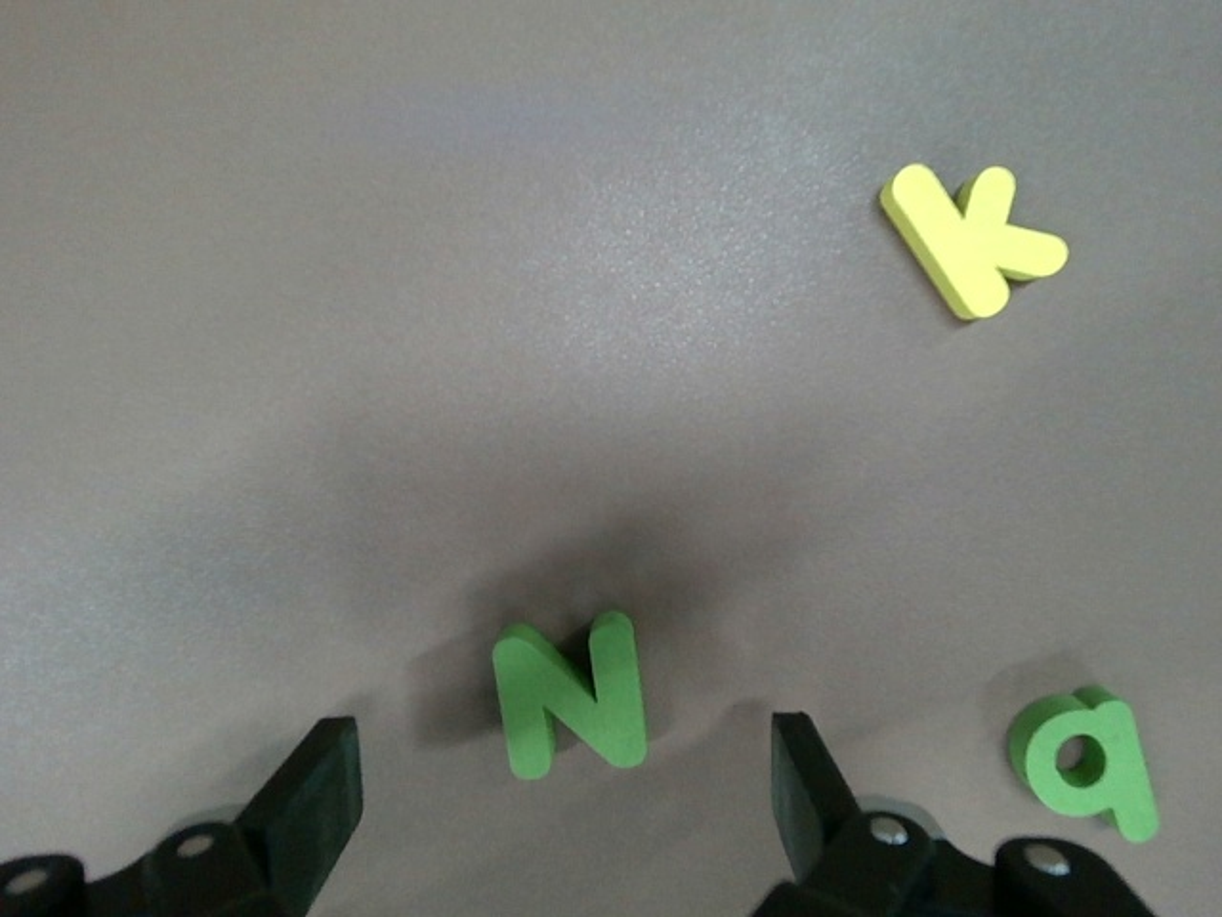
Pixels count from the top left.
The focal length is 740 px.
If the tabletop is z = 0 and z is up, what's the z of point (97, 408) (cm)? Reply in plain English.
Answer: It's 0.0 centimeters up.
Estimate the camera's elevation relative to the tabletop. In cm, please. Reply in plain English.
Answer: It's 15.3 centimeters up.
